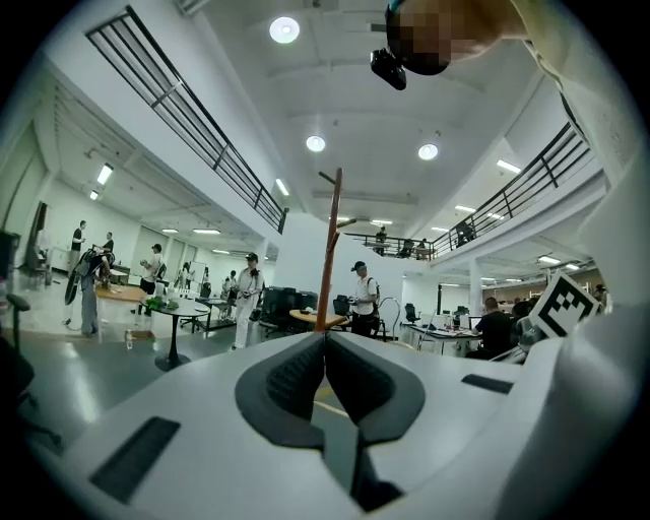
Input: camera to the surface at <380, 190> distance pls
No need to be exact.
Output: 642 cm
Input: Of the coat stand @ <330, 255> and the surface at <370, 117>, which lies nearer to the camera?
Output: The coat stand @ <330, 255>
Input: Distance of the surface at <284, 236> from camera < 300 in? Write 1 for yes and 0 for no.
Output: 1
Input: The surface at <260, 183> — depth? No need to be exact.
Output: 391 cm
